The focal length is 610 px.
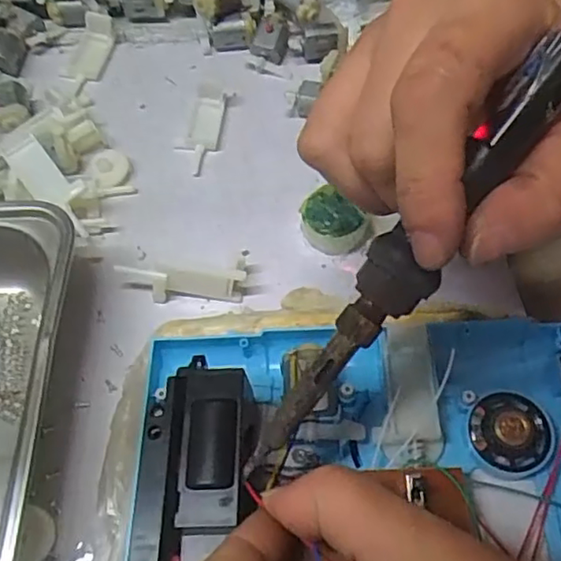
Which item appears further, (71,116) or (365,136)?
(71,116)

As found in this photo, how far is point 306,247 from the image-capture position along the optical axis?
1.009 ft

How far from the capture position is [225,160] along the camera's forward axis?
13.31 inches

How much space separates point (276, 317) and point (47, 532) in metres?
0.12

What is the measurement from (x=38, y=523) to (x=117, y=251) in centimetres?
13.0

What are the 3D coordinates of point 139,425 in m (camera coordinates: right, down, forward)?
(-0.053, 0.055, 0.230)

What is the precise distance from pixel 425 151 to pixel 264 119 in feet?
0.72

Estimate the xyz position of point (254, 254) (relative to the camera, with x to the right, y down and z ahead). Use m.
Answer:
(-0.013, -0.013, 0.306)

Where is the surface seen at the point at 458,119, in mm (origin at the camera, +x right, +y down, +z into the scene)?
(44, -40, 149)

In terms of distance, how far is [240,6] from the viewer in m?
0.37

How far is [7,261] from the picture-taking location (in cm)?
27.7

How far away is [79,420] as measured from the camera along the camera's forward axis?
263 millimetres

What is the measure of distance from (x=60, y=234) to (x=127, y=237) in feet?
0.18

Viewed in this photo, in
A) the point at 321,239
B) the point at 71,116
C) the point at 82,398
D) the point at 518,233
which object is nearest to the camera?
the point at 518,233

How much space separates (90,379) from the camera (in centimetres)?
27.4

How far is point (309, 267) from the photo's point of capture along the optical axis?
303mm

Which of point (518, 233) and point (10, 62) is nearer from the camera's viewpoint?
point (518, 233)

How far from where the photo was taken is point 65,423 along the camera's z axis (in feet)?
0.86

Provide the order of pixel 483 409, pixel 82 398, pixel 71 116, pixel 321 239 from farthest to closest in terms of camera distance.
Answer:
pixel 71 116 > pixel 321 239 > pixel 82 398 > pixel 483 409

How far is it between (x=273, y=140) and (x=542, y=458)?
0.718ft

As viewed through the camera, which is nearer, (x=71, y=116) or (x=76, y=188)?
(x=76, y=188)

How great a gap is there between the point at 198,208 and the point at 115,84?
107 millimetres

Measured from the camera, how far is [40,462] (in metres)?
0.25
